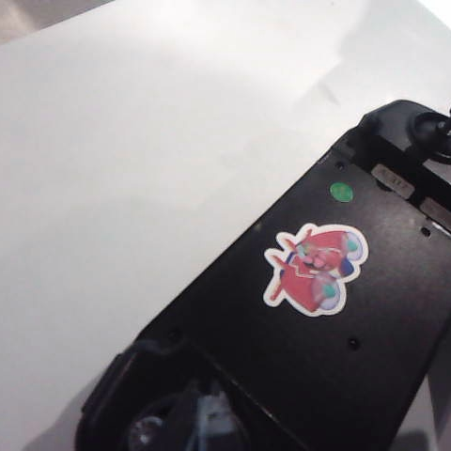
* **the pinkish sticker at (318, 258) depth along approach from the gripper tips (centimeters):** 7.7
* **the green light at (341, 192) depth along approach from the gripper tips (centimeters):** 10.9
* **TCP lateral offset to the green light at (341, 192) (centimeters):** right: 5.2
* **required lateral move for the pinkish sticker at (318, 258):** right
